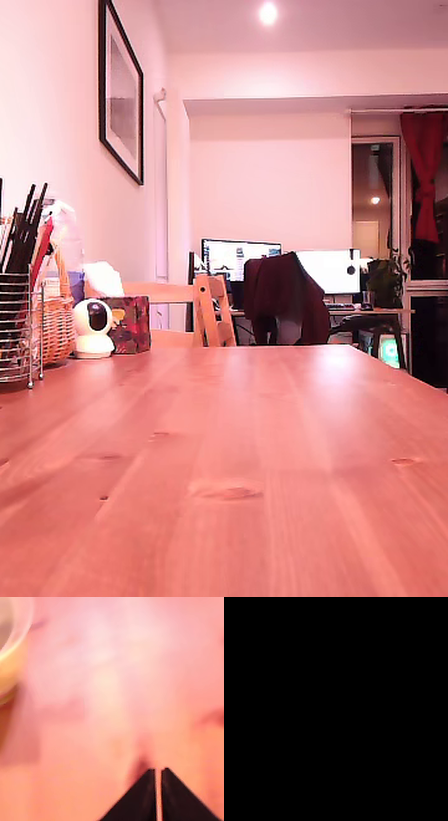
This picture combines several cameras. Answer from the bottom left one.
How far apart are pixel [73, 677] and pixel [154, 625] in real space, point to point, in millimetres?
approx. 94mm

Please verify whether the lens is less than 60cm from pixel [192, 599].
yes

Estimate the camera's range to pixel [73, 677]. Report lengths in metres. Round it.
approx. 0.33m

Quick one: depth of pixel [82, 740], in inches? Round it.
approx. 12in

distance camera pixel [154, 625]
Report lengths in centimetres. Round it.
approx. 36cm

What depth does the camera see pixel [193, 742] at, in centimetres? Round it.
approx. 32cm

